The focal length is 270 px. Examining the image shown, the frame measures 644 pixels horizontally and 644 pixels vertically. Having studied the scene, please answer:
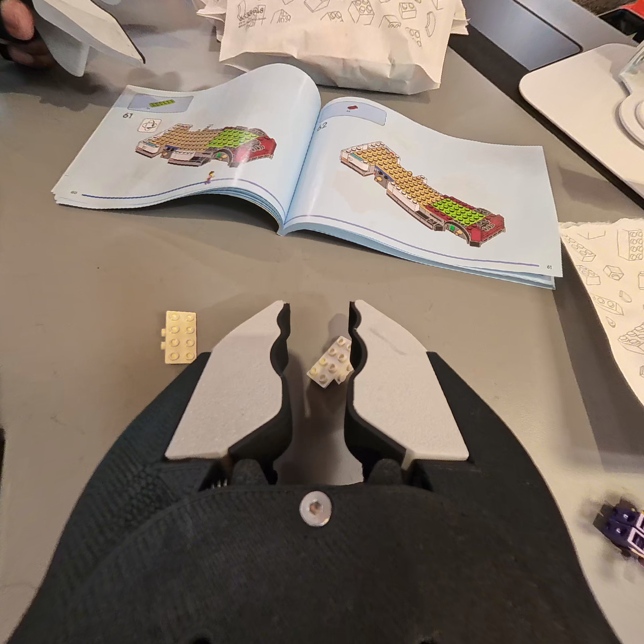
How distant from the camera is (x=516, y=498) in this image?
2.16 inches

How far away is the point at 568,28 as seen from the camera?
298mm

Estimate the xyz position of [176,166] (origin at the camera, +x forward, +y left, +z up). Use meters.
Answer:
(0.189, 0.102, 0.109)

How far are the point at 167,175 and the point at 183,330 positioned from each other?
4.50 inches

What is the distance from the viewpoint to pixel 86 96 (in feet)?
0.770

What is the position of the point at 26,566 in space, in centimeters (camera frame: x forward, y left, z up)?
(12.4, 13.6, -11.2)

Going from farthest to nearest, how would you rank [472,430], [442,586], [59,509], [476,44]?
[476,44]
[59,509]
[472,430]
[442,586]

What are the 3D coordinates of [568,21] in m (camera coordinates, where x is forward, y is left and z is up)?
(0.303, -0.276, 0.337)

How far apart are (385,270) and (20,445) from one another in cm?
22.9

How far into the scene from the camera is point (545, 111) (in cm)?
24.1

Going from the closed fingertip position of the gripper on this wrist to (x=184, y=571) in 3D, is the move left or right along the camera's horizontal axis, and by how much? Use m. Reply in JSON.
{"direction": "left", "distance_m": 0.021}

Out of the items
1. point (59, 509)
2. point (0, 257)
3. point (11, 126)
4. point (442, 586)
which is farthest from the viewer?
point (11, 126)

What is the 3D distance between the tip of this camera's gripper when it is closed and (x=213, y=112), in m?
0.181

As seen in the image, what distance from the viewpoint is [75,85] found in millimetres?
239

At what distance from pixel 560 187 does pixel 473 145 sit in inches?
2.99

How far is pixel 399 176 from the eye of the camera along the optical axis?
0.200 meters

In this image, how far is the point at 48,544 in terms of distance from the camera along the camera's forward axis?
12.7 cm

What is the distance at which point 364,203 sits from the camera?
18.3cm

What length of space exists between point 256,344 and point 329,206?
4.71 inches

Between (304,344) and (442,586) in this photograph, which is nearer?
(442,586)

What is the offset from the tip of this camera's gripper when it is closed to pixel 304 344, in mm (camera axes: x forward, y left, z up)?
(21, 10, -23)

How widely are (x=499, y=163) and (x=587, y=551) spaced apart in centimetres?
25.5

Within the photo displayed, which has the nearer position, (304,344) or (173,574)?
(173,574)

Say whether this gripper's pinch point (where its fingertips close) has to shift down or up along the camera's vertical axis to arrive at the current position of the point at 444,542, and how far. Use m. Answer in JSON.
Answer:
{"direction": "down", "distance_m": 0.046}

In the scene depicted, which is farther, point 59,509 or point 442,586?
point 59,509

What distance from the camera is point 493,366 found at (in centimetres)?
16.5

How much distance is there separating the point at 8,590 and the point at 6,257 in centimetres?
18.6
